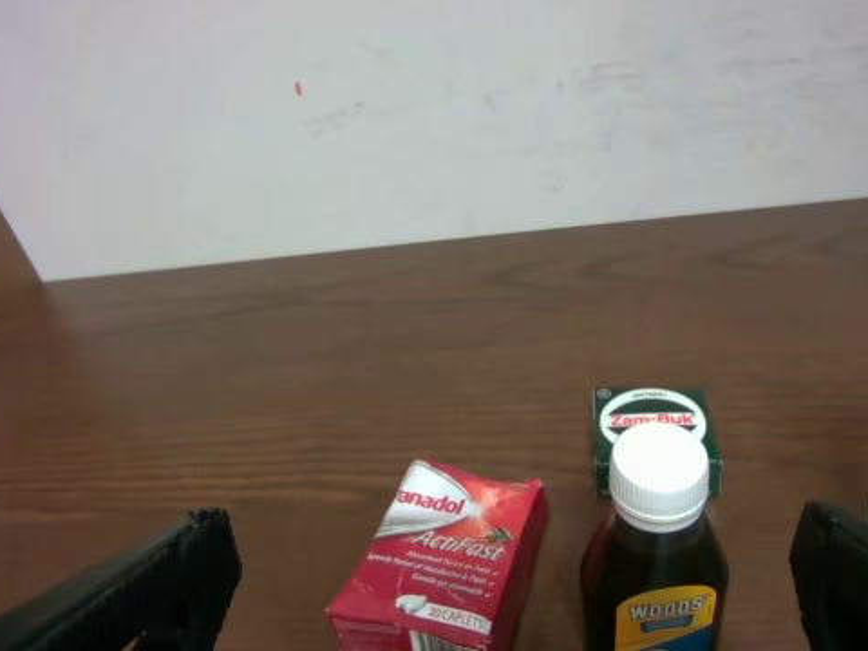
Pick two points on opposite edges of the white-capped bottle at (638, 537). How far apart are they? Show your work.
True span ~ 3.9 cm
Opposite edges: (595, 537), (715, 537)
Span in the image = 715 - 595 = 120 px
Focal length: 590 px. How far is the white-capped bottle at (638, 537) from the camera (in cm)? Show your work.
Distance = focal length * true span / span in the image = 590 * 3.9 / 120 = 19.2 cm
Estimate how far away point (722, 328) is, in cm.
42.9
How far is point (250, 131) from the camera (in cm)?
56.5
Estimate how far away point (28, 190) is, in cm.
60.3
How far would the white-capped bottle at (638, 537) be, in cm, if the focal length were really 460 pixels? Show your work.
Distance = focal length * true span / span in the image = 460 * 3.9 / 120 = 14.9 cm
